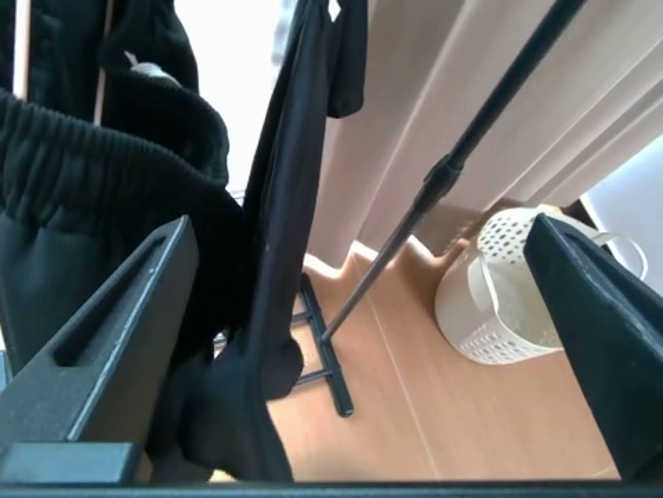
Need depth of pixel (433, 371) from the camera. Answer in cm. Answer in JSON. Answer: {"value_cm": 129.3}
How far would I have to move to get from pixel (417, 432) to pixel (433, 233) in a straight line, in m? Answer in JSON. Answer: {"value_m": 0.564}
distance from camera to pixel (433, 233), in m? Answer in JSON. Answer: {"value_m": 1.357}
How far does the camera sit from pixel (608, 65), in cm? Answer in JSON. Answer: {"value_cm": 78.0}
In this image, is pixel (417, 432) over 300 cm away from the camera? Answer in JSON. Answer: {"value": false}
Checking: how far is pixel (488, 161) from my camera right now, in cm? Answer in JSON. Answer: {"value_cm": 104.4}
